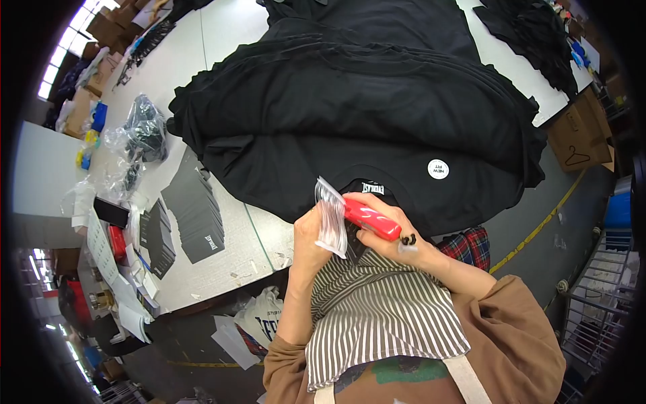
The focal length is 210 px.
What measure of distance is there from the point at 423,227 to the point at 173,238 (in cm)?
60.0

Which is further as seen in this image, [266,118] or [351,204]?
[266,118]

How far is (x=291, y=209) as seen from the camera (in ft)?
1.19

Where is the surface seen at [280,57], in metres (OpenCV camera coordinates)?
(-0.094, -0.266, 0.302)

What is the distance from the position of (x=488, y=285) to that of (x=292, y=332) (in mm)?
369

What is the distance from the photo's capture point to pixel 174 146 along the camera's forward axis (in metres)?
0.46

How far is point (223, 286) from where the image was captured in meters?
0.41

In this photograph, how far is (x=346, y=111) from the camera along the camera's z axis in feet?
1.03

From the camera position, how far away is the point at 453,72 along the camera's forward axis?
10.19 inches

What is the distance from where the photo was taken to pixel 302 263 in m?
0.30

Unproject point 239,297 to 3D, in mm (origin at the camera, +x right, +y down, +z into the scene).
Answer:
(-619, 637, 1197)

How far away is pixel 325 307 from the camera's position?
496 mm

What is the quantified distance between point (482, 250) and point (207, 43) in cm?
126.7

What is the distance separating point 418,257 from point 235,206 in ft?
1.21

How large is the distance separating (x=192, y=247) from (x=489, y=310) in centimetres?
62.3

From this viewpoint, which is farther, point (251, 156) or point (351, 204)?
point (251, 156)

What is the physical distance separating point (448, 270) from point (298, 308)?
0.25 meters

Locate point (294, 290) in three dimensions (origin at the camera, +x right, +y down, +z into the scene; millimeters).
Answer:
(-60, 141, 312)

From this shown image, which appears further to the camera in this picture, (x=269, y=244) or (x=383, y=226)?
(x=269, y=244)

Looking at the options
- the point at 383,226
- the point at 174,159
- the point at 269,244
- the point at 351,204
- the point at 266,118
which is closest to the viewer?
the point at 383,226

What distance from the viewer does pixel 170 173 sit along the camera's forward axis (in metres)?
0.47

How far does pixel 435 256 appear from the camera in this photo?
0.28m

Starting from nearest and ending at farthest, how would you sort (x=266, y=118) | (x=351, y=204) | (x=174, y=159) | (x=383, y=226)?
(x=383, y=226)
(x=351, y=204)
(x=266, y=118)
(x=174, y=159)
